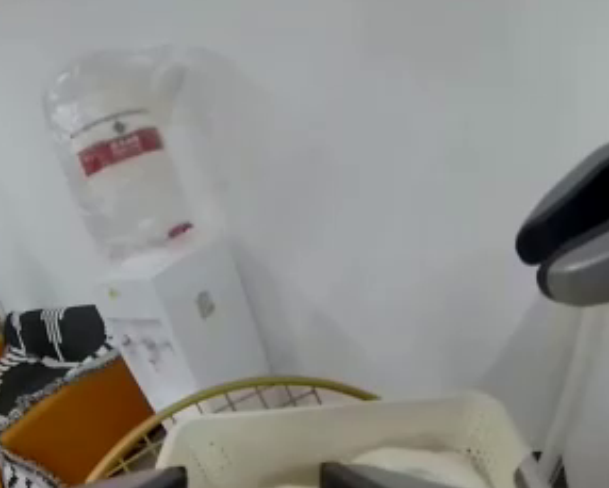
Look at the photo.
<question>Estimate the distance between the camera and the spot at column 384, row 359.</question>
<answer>77.3 cm</answer>
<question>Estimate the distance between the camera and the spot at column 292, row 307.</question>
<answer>81.8 cm</answer>
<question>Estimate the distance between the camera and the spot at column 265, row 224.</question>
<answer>77.1 cm</answer>
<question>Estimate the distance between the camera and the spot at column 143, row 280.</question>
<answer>57.9 cm</answer>
